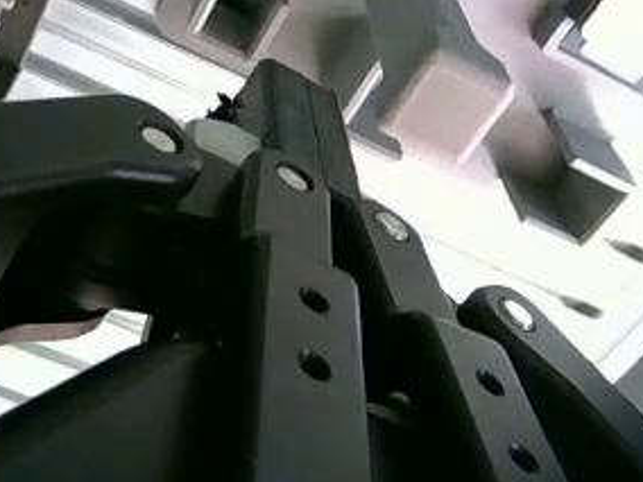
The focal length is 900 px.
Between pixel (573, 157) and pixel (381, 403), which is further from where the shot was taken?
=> pixel (573, 157)
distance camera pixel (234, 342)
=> 87 millimeters
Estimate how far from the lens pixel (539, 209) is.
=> 402 millimeters
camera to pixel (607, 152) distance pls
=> 397 millimeters
